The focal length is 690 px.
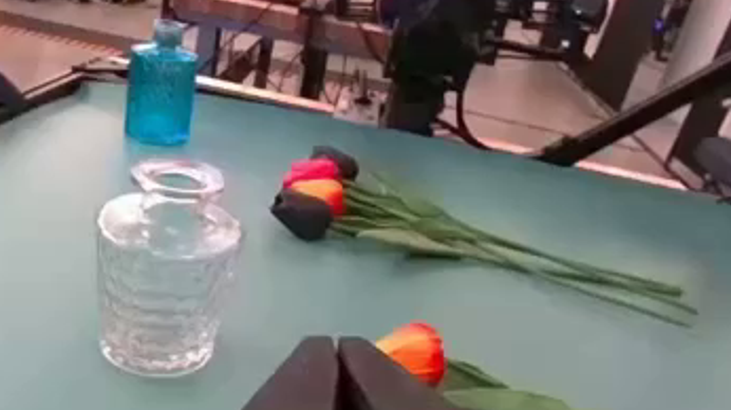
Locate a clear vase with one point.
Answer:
(163,269)

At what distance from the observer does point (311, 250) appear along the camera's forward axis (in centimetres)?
49.8

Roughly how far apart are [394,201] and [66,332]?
310mm

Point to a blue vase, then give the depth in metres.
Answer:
(161,85), 0.624 metres

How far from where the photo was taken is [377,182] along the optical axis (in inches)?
25.01

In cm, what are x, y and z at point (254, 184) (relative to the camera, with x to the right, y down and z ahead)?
(-9.7, -1.7, 58.5)

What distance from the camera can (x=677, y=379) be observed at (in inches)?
17.56

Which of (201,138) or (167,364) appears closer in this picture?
(167,364)

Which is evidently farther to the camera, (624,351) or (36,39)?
(36,39)

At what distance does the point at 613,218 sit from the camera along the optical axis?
2.276 ft

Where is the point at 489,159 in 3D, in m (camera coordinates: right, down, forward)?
(0.132, -0.048, 0.777)

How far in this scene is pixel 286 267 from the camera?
46.6 centimetres

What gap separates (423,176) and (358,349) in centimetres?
60.3

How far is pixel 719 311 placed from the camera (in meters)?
0.550

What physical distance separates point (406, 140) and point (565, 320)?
1.039 feet

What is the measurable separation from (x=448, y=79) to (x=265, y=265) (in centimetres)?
34.5

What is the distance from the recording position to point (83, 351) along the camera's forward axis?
1.094 ft

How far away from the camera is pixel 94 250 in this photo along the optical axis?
430mm

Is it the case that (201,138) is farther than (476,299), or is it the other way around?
(201,138)
